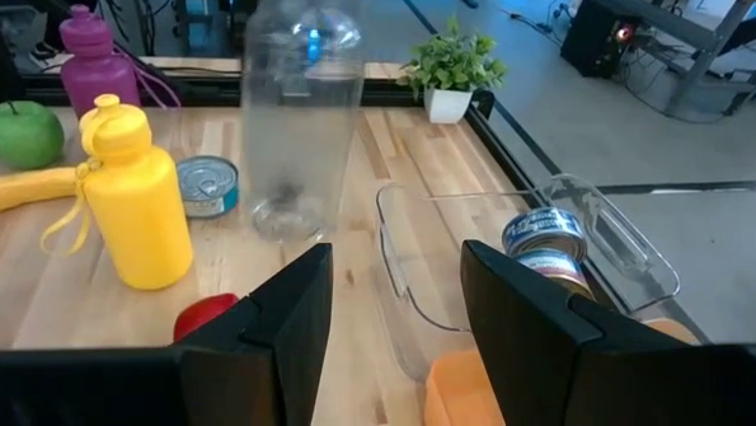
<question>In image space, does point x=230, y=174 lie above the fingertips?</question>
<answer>yes</answer>
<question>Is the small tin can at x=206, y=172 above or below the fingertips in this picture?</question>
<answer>above</answer>
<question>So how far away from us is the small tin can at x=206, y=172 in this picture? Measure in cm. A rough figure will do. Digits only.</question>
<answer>50</answer>
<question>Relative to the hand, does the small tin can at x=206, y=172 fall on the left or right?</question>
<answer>left</answer>
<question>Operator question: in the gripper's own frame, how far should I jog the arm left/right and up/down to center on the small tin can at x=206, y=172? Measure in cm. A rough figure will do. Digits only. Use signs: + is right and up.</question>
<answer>(-21, -10)</answer>
